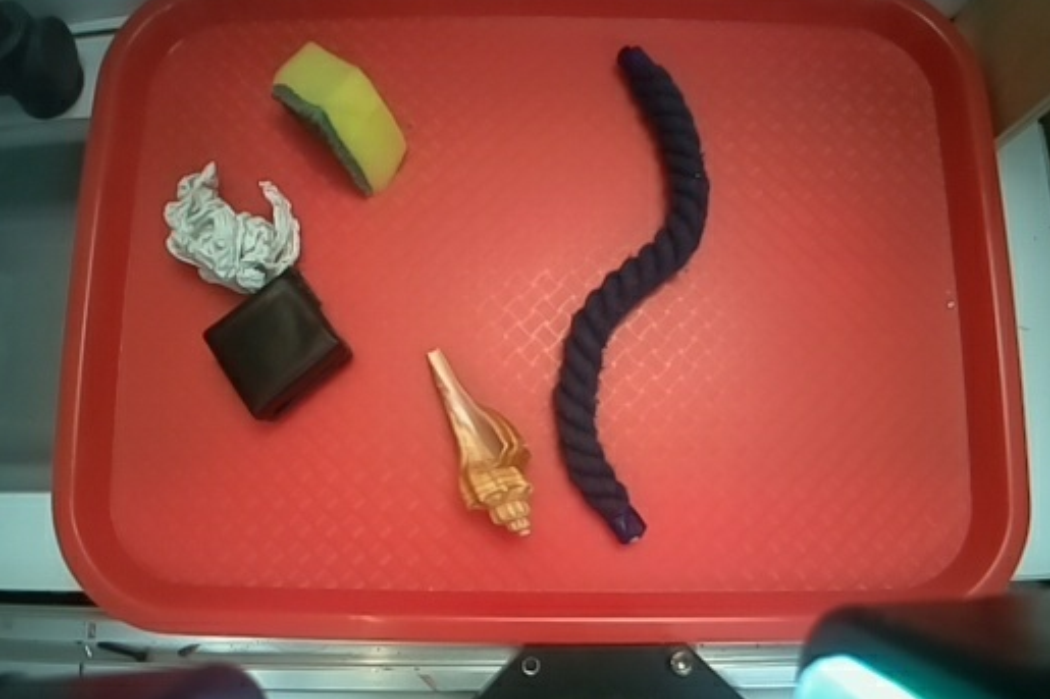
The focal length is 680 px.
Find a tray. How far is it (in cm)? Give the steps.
Location: (828, 302)
Endpoints: (70, 304), (1012, 304)
Apparent size = 1012 − 70 = 942 px
Physical size ≈ 40.6 cm
Depth = focal length × physical size ÷ apparent size = 680 × 40.6 ÷ 942 = 29.3 cm
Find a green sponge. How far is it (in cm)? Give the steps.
Location: (337, 117)
Endpoints: (292, 55), (399, 170)
Apparent size = √((399 − 292)² + (170 − 55)²) = 157 px
Physical size ≈ 6.4 cm
Depth = focal length × physical size ÷ apparent size = 680 × 6.4 ÷ 157 = 27.7 cm
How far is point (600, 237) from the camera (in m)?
0.293
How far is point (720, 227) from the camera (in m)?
0.294
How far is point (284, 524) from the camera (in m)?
0.279
